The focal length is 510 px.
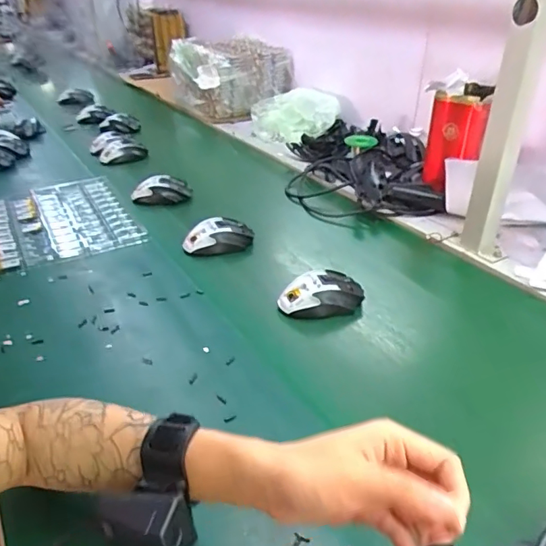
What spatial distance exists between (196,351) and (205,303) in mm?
109

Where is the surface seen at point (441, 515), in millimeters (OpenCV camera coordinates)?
(90, 131, 273)

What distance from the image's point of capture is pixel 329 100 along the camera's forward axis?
1.37 meters

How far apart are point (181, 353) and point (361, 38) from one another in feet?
3.80

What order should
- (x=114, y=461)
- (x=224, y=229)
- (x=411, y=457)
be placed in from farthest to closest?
(x=224, y=229) > (x=114, y=461) > (x=411, y=457)

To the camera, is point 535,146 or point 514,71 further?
point 535,146

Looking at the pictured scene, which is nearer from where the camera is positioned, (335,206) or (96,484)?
(96,484)

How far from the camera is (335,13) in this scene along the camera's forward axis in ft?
4.53

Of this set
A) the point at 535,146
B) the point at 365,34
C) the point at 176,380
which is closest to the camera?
the point at 176,380

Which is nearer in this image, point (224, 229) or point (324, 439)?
point (324, 439)

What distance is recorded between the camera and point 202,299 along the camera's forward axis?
70.0cm

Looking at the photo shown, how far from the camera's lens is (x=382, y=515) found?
0.32 metres

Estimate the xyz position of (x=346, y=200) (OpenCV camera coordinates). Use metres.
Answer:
(0.139, -0.137, 0.973)

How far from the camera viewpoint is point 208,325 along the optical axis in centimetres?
64.5

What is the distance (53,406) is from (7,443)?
4.3 centimetres

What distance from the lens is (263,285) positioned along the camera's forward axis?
744mm

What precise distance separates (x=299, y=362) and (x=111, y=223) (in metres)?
0.46

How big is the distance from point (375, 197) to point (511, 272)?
28.1 cm

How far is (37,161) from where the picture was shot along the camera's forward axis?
3.872 feet

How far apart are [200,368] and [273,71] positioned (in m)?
1.15

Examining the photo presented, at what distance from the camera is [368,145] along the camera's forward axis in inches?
42.96

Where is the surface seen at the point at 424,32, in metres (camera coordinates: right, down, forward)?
(0.371, -0.592, 1.277)

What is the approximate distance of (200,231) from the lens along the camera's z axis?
0.83 m
